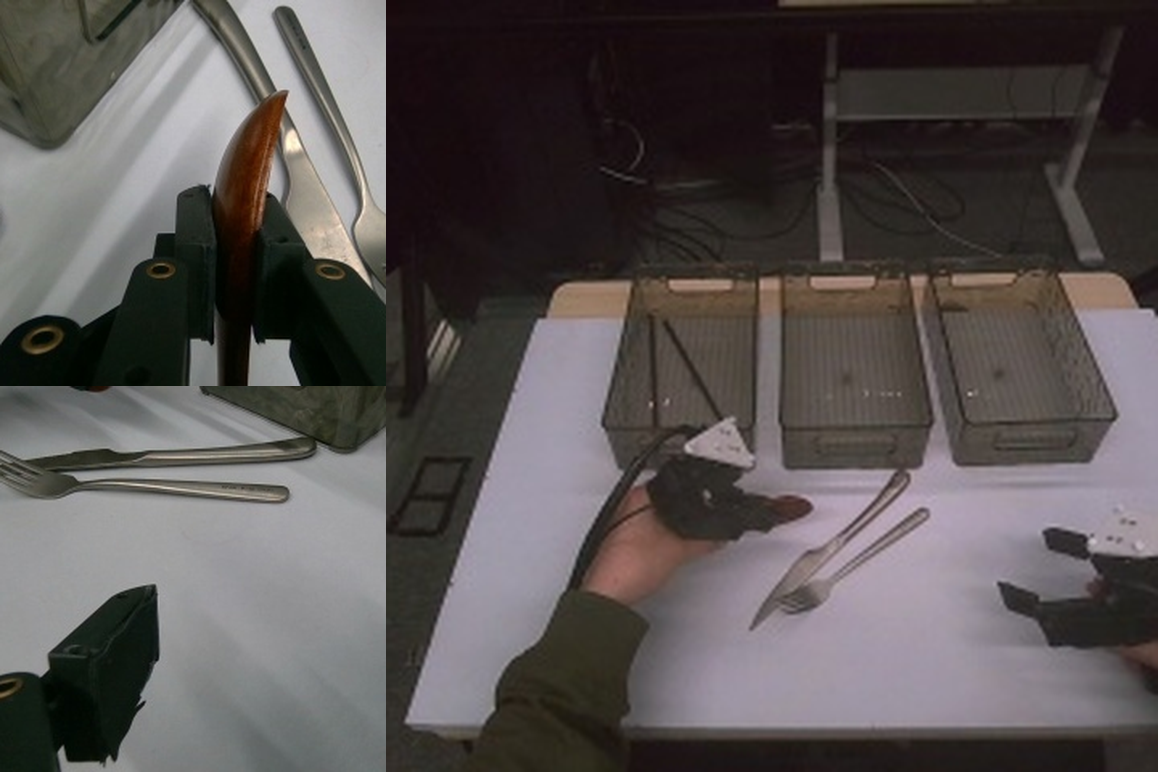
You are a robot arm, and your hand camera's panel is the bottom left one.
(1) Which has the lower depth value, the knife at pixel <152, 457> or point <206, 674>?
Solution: point <206, 674>
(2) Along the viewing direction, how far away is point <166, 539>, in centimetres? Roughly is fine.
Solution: approx. 19 cm
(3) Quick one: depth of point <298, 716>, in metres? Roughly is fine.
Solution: approx. 0.12 m
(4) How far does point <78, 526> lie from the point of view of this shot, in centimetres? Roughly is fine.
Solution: approx. 21 cm
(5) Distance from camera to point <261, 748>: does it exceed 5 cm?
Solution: yes
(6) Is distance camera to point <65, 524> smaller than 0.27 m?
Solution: yes
